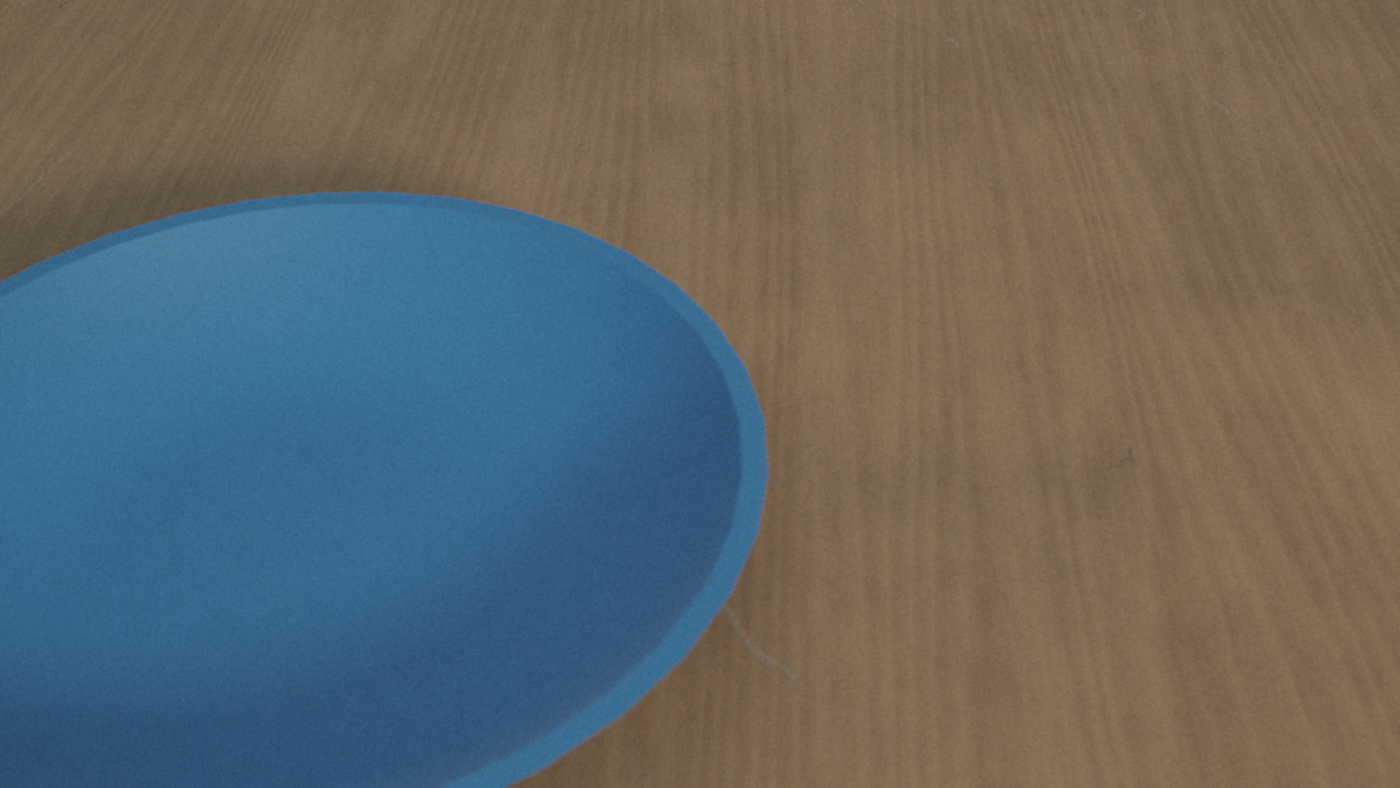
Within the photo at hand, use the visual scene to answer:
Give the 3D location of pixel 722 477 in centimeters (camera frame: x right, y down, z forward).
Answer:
(0.3, 1.0, 19.3)

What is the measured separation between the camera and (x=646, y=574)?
0.19 metres

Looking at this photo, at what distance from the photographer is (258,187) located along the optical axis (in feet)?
0.90

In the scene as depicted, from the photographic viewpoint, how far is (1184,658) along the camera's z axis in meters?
0.20

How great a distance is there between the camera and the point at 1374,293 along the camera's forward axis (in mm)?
251

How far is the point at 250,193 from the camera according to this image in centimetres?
27.3

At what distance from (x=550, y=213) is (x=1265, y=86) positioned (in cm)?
13.3

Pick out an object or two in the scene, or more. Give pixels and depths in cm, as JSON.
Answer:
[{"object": "bowl", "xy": [354, 496], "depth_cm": 21.1}]

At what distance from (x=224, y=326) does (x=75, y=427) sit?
2.4 cm

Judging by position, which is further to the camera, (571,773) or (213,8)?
(213,8)

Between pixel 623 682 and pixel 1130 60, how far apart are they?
0.19m

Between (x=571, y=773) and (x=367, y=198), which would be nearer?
(x=571, y=773)

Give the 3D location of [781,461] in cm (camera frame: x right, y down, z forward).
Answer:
(1.1, 0.9, 22.2)

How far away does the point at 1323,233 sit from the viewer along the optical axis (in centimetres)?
26.4

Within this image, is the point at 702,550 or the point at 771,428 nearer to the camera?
the point at 702,550

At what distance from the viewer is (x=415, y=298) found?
231 mm

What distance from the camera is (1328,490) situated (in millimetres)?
217

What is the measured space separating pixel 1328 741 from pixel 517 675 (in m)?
0.09
